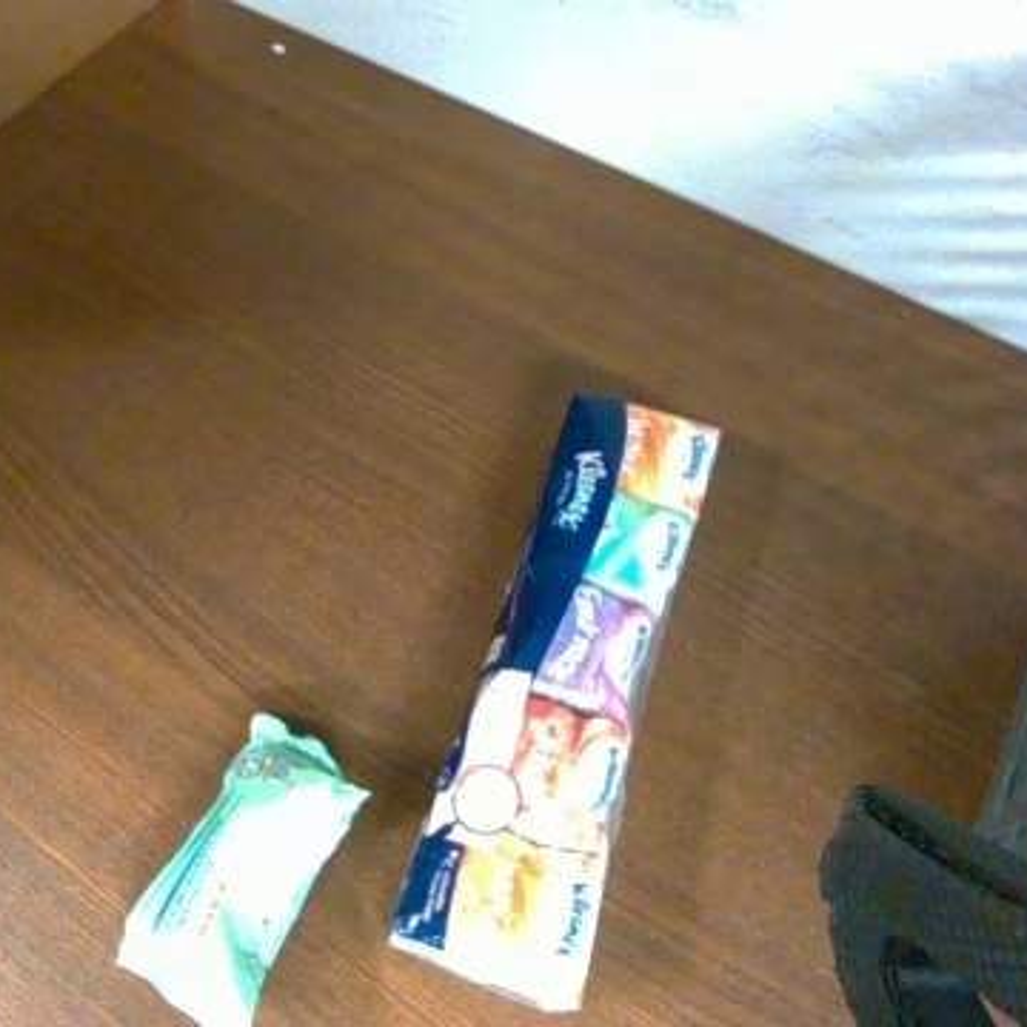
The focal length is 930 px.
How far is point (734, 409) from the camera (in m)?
0.520
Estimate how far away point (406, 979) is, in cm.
39.0
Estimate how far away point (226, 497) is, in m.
0.498
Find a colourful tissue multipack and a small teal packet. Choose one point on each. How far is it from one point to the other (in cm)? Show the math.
Colourful tissue multipack: pixel (512, 851), depth: about 35.7 cm
Small teal packet: pixel (215, 911), depth: about 36.2 cm
Gap across the image: about 11.8 cm
Depth gap = 36.2 - 35.7 = 0.5 cm
Total distance = sqrt(gap across the image^2 + depth gap^2) = sqrt(11.8^2 + 0.5^2) = 11.8 cm
